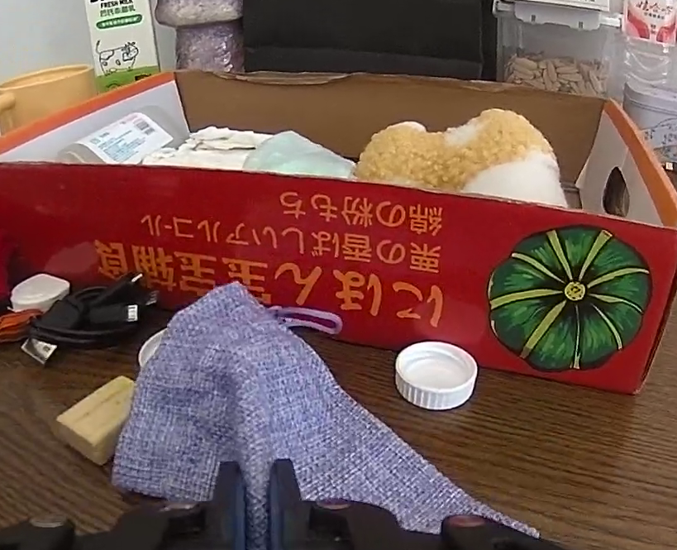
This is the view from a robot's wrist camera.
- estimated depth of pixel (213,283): 249 mm
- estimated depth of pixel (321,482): 140 mm
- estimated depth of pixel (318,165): 237 mm
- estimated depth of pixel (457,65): 554 mm
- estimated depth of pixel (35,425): 199 mm
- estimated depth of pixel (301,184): 214 mm
